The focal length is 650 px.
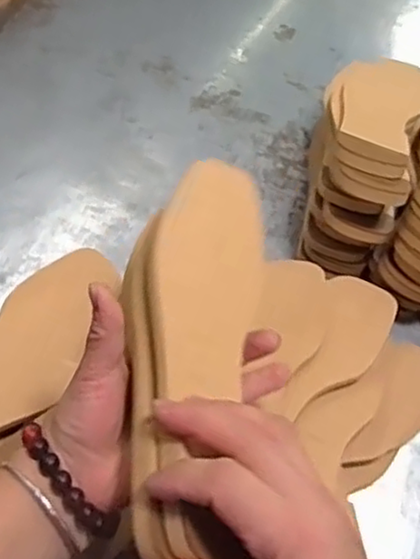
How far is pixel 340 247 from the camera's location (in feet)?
2.038

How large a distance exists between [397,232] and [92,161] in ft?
1.006

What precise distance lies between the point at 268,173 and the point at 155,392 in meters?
0.378

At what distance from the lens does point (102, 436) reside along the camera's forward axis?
0.380 metres

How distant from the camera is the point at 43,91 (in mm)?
690

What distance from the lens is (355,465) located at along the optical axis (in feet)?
1.767

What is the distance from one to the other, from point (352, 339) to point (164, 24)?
0.437m

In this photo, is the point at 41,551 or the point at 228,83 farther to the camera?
the point at 228,83

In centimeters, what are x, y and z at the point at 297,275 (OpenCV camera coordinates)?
(7.5, -0.6, 57.9)

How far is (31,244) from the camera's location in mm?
622

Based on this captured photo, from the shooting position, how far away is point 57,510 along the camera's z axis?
1.225 feet

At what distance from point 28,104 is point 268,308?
34.8 cm

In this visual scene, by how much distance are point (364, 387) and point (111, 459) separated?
0.244 metres

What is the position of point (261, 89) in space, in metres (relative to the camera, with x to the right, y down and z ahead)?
(0.059, -0.218, 0.727)

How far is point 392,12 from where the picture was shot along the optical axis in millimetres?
791

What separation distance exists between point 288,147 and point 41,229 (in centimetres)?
27.7

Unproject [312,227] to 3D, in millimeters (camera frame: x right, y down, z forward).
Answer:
(96, -51, 623)

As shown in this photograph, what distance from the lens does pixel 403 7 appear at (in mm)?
794

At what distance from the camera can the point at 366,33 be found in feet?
2.542
